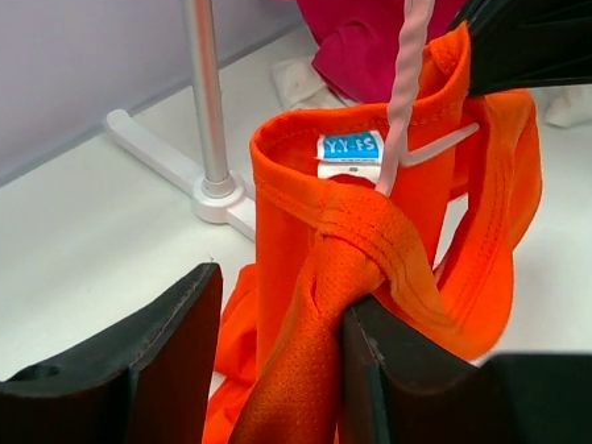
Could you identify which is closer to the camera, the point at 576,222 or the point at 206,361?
the point at 206,361

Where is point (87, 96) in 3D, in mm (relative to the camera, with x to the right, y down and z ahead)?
(-255, -153, 624)

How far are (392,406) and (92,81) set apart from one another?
2.103 feet

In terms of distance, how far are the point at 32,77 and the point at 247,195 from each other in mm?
272

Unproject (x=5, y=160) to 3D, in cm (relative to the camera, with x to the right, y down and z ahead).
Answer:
(-33.9, -7.2, 59.4)

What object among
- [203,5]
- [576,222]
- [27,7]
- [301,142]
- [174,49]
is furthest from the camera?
[174,49]

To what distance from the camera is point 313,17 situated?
63.6 centimetres

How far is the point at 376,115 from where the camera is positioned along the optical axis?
0.178 metres

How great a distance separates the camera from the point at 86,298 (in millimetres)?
494

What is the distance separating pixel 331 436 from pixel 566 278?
47.3 centimetres

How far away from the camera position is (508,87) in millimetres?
177

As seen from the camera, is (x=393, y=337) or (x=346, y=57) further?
(x=346, y=57)

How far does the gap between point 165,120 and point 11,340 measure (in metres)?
0.315

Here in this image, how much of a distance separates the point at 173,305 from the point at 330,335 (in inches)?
1.41

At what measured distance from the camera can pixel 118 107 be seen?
2.182ft

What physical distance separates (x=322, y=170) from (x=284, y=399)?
88 mm

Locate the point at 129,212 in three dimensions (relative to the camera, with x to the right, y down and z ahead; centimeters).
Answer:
(-18.0, -1.0, 55.8)

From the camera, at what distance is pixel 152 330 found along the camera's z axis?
9.6 centimetres

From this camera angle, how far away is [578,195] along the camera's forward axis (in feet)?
1.902

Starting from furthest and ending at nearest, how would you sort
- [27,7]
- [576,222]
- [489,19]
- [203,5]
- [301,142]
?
[576,222] → [27,7] → [203,5] → [301,142] → [489,19]

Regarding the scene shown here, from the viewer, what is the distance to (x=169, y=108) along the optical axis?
664mm

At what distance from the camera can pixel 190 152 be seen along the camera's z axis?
61.5 centimetres

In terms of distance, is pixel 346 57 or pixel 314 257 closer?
pixel 314 257
